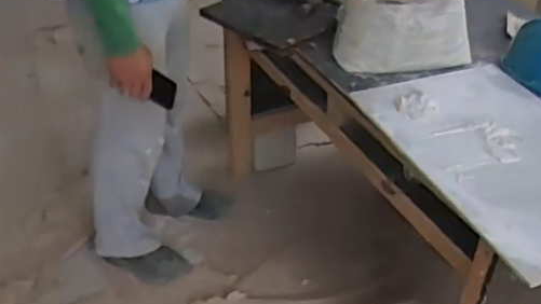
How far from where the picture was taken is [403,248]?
5.901 ft

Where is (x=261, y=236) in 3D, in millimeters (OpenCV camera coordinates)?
(-24, 281, 2081)

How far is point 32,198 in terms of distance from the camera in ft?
7.105

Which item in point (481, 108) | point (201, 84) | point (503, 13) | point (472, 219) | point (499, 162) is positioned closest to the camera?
point (472, 219)

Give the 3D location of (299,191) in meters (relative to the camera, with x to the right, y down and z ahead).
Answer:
(0.108, 0.141, 2.234)

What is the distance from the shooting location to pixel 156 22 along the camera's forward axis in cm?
151.5

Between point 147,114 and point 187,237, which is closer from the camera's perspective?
point 147,114

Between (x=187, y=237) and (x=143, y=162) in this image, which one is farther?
(x=187, y=237)

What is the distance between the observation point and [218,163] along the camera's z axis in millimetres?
2313

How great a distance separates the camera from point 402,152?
3.912 feet

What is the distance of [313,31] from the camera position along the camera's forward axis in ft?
5.007

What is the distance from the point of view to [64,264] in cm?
197.1

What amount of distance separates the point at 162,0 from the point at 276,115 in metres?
0.905

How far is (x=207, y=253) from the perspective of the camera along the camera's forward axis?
2.053 meters

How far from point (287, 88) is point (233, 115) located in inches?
16.86

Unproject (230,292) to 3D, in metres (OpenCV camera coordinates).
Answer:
(-0.113, 0.417, 1.876)

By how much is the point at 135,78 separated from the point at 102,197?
492 millimetres

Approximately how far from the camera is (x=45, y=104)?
8.664ft

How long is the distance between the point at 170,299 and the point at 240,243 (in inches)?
12.22

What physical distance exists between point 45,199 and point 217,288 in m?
0.669

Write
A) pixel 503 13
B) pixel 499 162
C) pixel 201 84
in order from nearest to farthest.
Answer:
pixel 499 162
pixel 503 13
pixel 201 84

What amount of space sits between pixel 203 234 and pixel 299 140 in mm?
531
